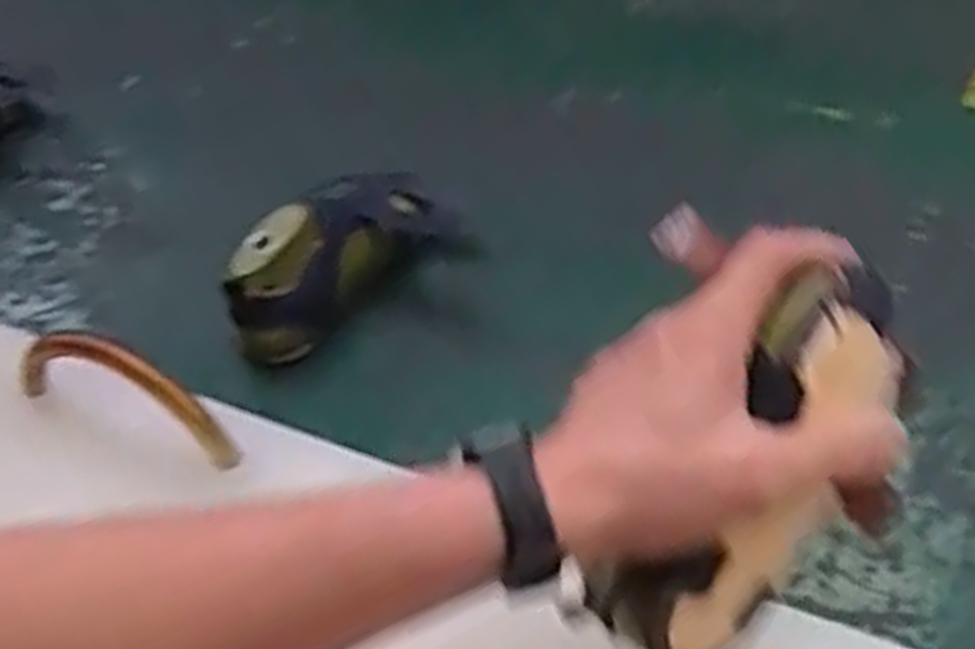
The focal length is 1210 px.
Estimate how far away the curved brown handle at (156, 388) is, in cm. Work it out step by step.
Endpoints: (20, 369), (242, 454)
Physical span ≈ 12.3 cm
Span in the image = √((242 - 20)² + (454 - 369)²) = 238 px
Depth = focal length · physical span / span in the image = 1210 · 12.3 / 238 = 62.5 cm
